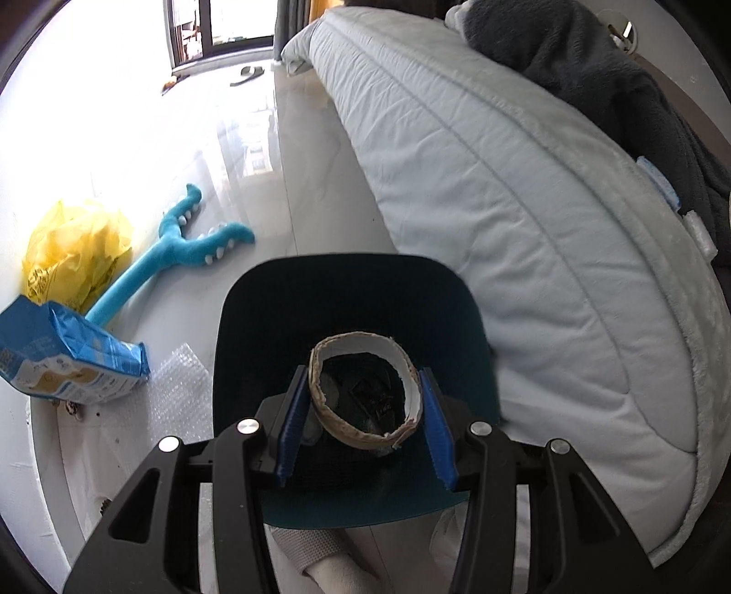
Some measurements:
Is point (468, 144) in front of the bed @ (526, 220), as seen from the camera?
No.
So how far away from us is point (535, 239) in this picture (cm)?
Roughly 17.1 cm from the viewpoint.
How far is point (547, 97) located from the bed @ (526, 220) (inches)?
Around 6.2 in, point to point.
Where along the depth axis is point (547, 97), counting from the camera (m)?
Somewhere near 0.178 m.
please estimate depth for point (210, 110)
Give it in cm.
That's 85.8 cm.
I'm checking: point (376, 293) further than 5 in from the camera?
Yes.
